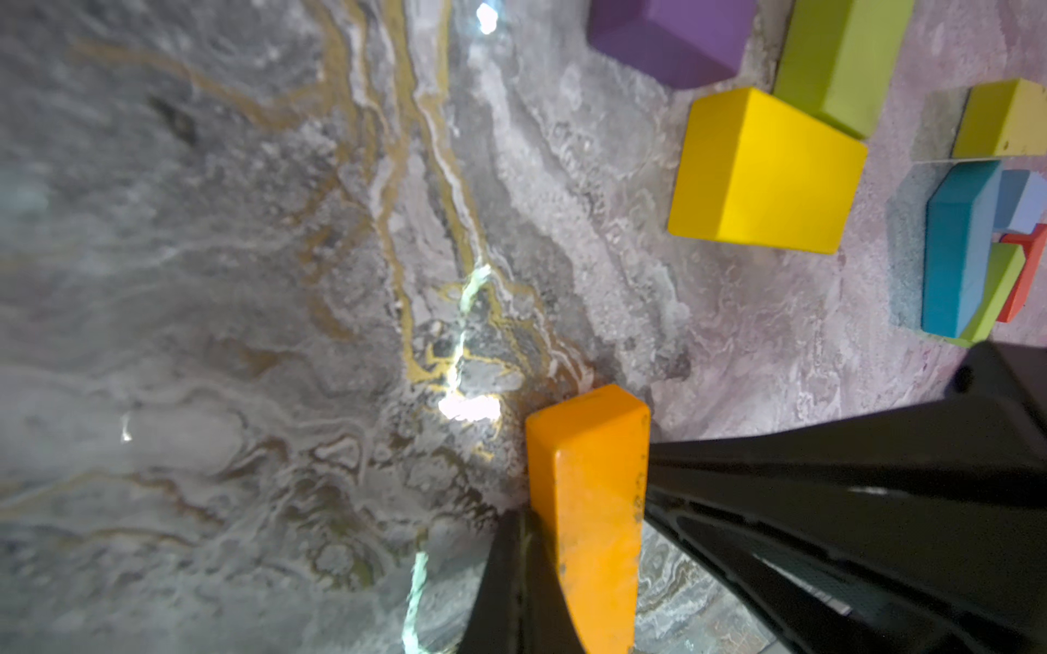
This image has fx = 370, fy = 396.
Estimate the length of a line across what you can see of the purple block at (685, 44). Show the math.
True size ≈ 3.0 cm
Opposite edges: (589, 44), (745, 44)
Size in the image = 745 − 589 = 156 px
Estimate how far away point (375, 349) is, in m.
0.068
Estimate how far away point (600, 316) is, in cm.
9.2
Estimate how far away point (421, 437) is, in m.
0.077
